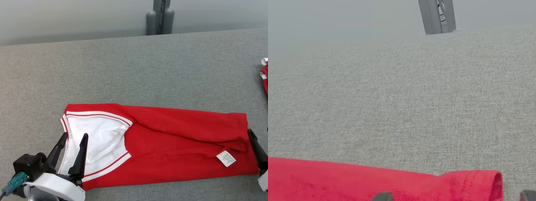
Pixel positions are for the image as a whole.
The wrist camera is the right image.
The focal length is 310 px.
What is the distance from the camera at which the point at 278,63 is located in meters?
0.413

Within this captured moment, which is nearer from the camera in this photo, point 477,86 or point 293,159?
point 293,159

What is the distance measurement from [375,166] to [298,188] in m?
0.049

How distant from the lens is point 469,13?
0.650 meters

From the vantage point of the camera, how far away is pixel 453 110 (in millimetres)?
251

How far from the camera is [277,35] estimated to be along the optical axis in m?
0.763

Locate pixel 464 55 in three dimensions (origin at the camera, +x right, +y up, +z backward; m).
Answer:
(0.066, 0.046, -0.328)

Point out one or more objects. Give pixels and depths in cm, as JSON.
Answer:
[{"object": "hem", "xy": [489, 192], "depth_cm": 15.6}]

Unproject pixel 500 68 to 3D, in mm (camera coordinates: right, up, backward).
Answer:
(92, 31, -289)

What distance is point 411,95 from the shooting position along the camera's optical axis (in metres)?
0.283

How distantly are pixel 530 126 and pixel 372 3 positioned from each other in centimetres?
52.6

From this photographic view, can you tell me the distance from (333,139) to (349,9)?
1.592ft

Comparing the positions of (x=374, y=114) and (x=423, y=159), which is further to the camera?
(x=374, y=114)

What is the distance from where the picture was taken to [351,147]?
245mm

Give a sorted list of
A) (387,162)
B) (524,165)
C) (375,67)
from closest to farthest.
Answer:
(524,165) < (387,162) < (375,67)

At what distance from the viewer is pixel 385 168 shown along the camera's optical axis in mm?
202

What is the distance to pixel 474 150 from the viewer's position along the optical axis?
0.681ft

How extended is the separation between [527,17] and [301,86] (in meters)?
0.469
